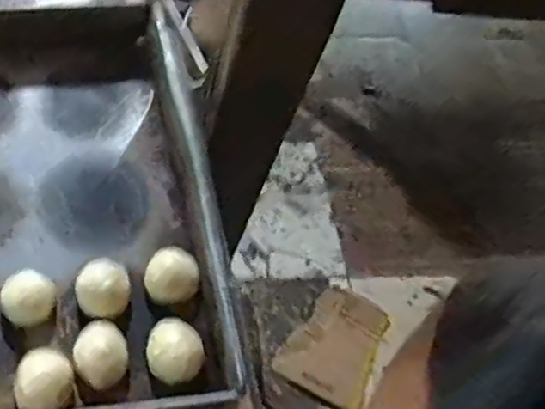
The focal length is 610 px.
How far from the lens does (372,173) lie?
74.32 inches

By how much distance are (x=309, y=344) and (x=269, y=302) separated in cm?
13.2

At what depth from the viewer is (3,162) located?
0.555 meters

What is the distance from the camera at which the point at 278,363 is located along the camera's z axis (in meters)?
1.533

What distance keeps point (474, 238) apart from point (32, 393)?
5.623ft

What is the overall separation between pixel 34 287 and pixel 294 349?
1130 millimetres

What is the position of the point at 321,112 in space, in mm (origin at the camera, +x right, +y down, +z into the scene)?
(136, -280, 1920)

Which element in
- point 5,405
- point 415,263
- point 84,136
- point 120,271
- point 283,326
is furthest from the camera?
point 415,263

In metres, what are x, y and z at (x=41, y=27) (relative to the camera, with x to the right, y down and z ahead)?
(-0.248, -0.192, 0.619)

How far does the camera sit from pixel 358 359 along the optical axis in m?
1.588

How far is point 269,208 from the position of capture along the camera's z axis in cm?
171.9

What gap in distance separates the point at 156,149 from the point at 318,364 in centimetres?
105.7

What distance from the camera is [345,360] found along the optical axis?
158.0cm

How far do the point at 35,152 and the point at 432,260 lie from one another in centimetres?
136.7

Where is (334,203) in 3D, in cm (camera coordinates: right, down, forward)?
(15.7, -0.9, 178.2)

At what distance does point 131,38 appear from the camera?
67.5cm

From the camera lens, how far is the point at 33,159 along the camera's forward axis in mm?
570

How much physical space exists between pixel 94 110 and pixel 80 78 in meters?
0.079

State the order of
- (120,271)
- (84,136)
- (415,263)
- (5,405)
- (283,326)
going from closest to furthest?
(5,405) < (120,271) < (84,136) < (283,326) < (415,263)

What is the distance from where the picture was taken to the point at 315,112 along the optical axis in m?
1.920

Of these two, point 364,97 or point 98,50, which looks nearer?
point 98,50

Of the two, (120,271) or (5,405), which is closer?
(5,405)

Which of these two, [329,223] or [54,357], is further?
[329,223]
